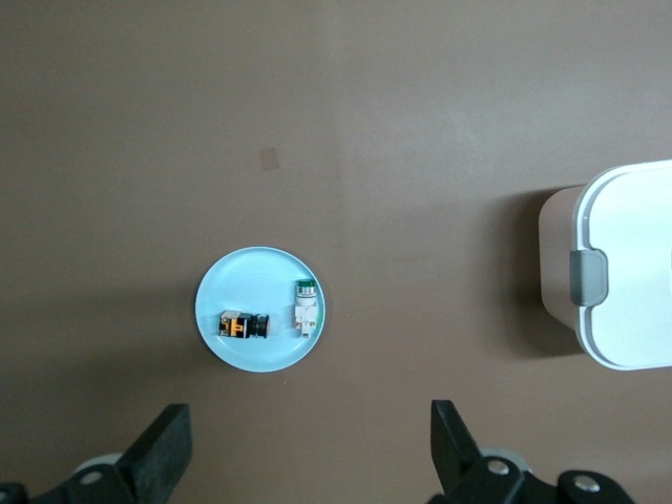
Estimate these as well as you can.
In camera coordinates, the small white-and-green component has a depth of 0.57 metres.
The sideways and vertical offset from the gripper's axis to the white box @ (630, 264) is 0.34 metres to the right and 0.03 metres up.
To line the gripper up with the small white-and-green component, it needs to move 0.04 metres to the left.
Looking down the gripper's axis, the fingertips are behind the round blue plate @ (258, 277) by 0.43 metres.
The Euclidean distance from the gripper fingertips to the orange switch is 0.43 metres.
